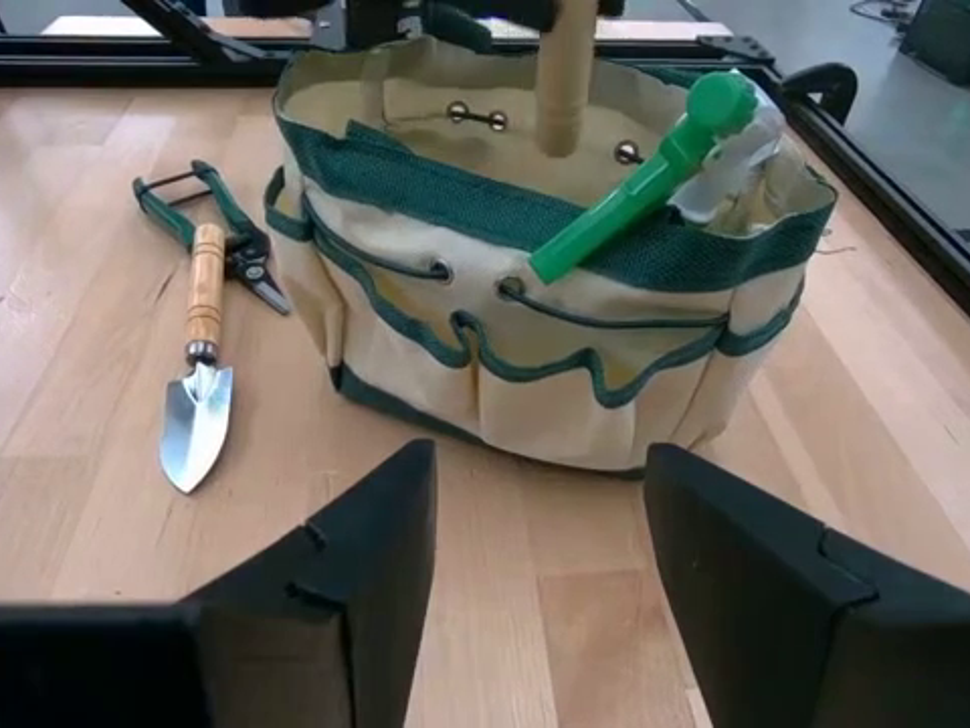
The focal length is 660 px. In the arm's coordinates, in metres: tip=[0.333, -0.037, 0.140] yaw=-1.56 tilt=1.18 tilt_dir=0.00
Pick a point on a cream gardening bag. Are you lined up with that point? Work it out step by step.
Cream gardening bag: pixel (587, 367)
Where the gripper would land if it went straight down: below the image
Error right in the image ≈ 0.026 m
Error up in the image ≈ 0.104 m
Image right, in the arm's axes = (cos(yaw), sin(yaw)) = (cos(-1.56), sin(-1.56)) = (0.011, -1.000)
Image up, in the arm's axes = (-sin(yaw), cos(yaw)) = (1.000, 0.011)
Move = error right · image right + error up · image up = 0.026 · (0.011, -1.000) + 0.104 · (1.000, 0.011) = (0.104, -0.025) m
Goal = tip + move = (0.333, -0.037) + (0.104, -0.025) = (0.437, -0.062) m
Length of the move = √(0.104² + (-0.025)²) = 0.107 m
Lined up (within 0.02 m)? 0.107 ≥ 0.02, so no
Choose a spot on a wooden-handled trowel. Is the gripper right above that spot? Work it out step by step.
Wooden-handled trowel: pixel (197, 407)
Where the gripper would land if it went straight down: below the image
Error right in the image ≈ -0.145 m
Error up in the image ≈ 0.145 m
Image right, in the arm's axes = (cos(yaw), sin(yaw)) = (cos(-1.56), sin(-1.56)) = (0.011, -1.000)
Image up, in the arm's axes = (-sin(yaw), cos(yaw)) = (1.000, 0.011)
Move = error right · image right + error up · image up = -0.145 · (0.011, -1.000) + 0.145 · (1.000, 0.011) = (0.143, 0.147) m
Goal = tip + move = (0.333, -0.037) + (0.143, 0.147) = (0.476, 0.110) m
Length of the move = √(0.143² + 0.147²) = 0.205 m
Lined up (within 0.02 m)? 0.205 ≥ 0.02, so no
